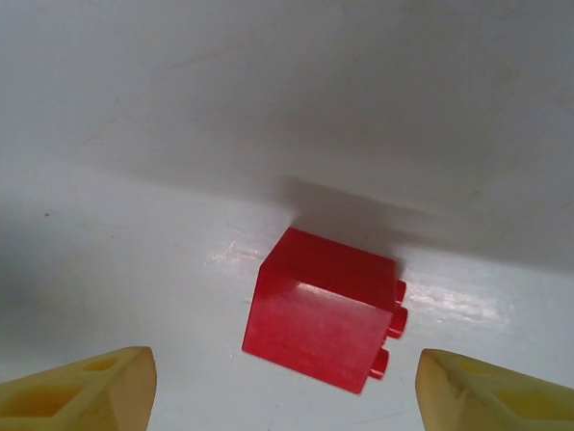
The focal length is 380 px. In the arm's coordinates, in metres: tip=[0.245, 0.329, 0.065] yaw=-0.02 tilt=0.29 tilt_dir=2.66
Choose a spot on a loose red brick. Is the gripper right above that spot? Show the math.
Loose red brick: at (322, 318)
Going straight down, the gripper lands at: (301, 329)
Gap right in the image ≈ 0.006 m
Gap up in the image ≈ 0.004 m
Image right, in the arm's axes = (cos(yaw), sin(yaw)) = (cos(-0.02), sin(-0.02)) = (1.000, -0.020)
Image up, in the arm's axes = (-sin(yaw), cos(yaw)) = (0.020, 1.000)
Move = gap right · image right + gap up · image up = 0.006 · (1.000, -0.020) + 0.004 · (0.020, 1.000) = (0.006, 0.004) m
Target = tip + move = (0.245, 0.329) + (0.006, 0.004) = (0.251, 0.333) m
Distance to move = √(0.006² + 0.004²) = 0.007 m
Lined up (within 0.02 m)? 0.007 < 0.02, so yes
